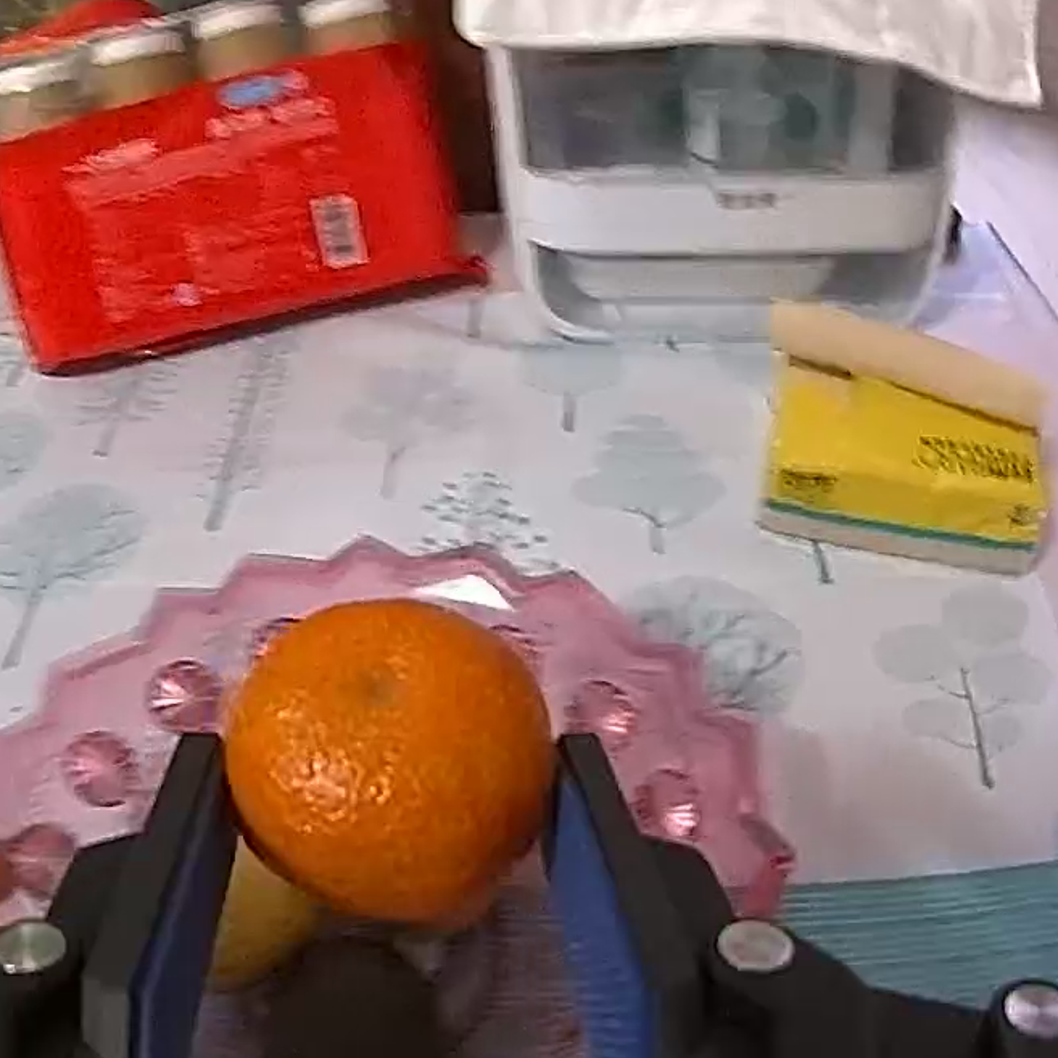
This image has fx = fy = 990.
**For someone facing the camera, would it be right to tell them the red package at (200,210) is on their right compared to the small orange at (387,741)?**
yes

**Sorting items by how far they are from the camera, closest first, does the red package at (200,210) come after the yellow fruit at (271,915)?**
yes

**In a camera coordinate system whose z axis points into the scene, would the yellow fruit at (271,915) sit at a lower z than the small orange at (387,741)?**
no

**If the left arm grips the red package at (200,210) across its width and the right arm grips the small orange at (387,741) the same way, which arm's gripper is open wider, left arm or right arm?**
left arm

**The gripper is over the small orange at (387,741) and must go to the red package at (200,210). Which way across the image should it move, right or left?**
left

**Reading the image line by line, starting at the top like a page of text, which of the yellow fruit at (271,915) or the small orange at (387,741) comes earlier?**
the small orange

